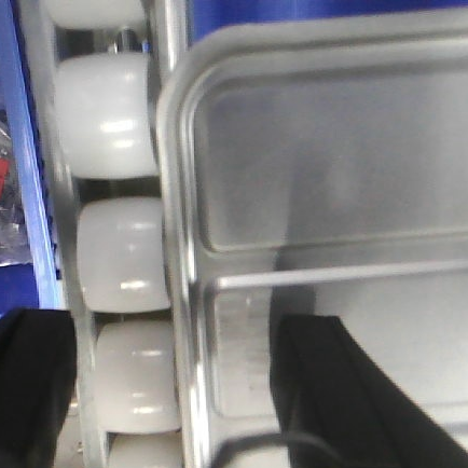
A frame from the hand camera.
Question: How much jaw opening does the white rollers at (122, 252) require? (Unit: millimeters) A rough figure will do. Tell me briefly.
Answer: Maybe 21 millimetres.

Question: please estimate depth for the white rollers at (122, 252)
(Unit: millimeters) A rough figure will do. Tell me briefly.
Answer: Looks like 123 millimetres.

